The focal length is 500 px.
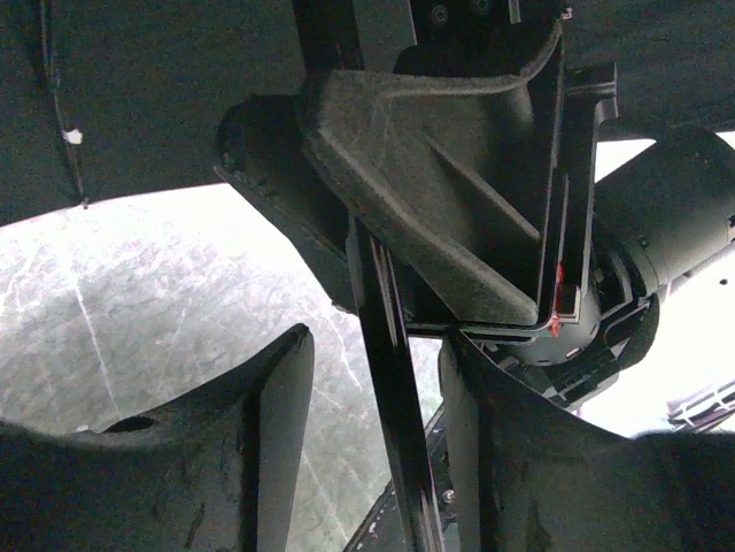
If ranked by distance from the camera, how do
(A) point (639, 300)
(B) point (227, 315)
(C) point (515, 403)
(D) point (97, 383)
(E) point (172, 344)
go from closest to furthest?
(C) point (515, 403) → (A) point (639, 300) → (D) point (97, 383) → (E) point (172, 344) → (B) point (227, 315)

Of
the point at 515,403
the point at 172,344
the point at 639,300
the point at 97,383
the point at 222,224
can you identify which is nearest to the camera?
the point at 515,403

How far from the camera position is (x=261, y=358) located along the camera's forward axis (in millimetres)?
118

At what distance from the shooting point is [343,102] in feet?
0.27

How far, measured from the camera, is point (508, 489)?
7.7 cm

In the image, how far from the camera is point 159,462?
6.4 centimetres

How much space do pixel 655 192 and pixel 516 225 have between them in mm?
125

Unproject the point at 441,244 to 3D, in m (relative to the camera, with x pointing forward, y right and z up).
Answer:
(0.104, 0.016, 0.007)

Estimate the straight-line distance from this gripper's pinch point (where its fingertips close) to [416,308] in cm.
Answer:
1.8

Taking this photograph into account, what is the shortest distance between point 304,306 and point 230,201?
17.5 cm

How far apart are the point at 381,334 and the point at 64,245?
496 mm

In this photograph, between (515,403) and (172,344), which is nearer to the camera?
(515,403)

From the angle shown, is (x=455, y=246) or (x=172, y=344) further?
(x=172, y=344)

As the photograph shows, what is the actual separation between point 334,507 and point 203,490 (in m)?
0.40

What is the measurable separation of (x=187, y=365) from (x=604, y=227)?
39.0 centimetres

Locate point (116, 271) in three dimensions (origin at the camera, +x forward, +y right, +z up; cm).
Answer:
(51.0, -25.0, 0.4)

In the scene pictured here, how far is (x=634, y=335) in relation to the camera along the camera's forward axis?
0.26 metres

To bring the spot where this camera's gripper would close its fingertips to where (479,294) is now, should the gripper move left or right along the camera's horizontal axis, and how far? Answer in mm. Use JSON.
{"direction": "right", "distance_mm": 24}

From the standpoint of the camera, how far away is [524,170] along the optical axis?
0.460 ft

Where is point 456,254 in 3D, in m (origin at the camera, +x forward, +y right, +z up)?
(0.107, 0.019, 0.005)

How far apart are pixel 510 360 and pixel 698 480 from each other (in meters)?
0.22

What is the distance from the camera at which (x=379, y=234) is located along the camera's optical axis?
0.10 m

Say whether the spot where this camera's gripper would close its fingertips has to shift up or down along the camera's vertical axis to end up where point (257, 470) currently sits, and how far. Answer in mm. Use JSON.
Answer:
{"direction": "down", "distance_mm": 23}

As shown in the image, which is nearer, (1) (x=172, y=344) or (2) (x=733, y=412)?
(1) (x=172, y=344)

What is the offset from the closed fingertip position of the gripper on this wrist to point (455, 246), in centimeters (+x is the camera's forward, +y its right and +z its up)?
(-4.3, 1.6, 2.5)

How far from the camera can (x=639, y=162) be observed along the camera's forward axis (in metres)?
0.22

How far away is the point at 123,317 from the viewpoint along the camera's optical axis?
1.573 ft
